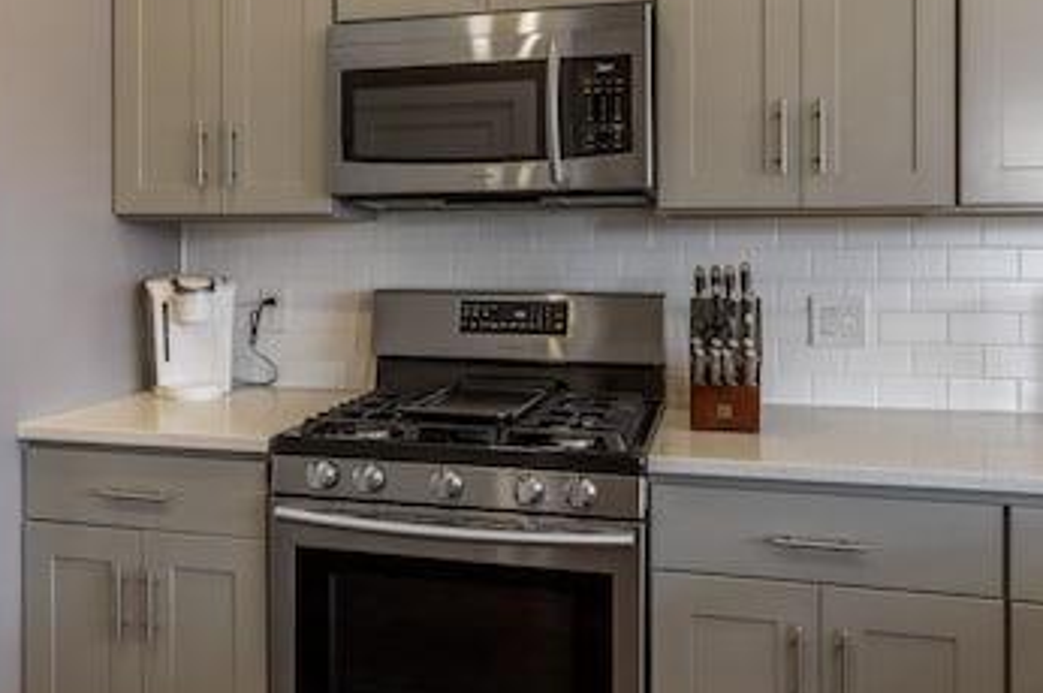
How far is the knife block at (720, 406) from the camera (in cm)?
219.7
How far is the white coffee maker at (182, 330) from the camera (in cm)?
265.4
